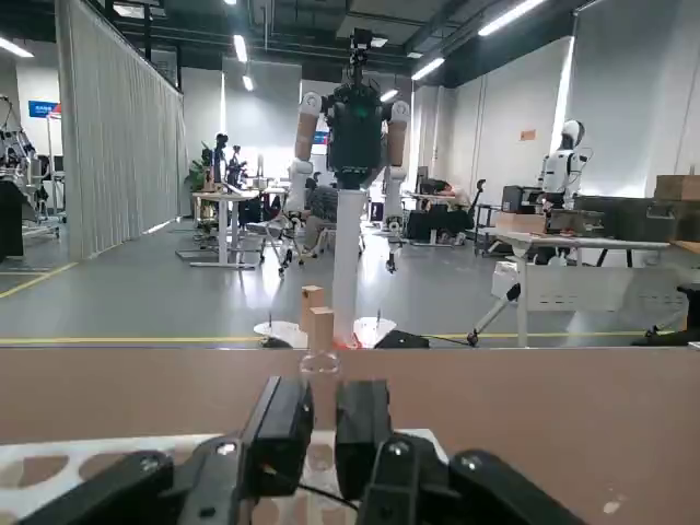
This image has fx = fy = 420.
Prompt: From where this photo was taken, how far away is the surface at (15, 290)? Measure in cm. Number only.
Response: 320.0

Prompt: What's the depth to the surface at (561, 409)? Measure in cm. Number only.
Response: 42.9

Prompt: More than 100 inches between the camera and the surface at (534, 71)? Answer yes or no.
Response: yes

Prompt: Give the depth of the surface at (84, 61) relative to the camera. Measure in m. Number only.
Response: 4.185

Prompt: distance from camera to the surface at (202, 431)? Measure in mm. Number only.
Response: 352

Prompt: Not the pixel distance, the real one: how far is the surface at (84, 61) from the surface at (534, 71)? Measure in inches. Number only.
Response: 215.8

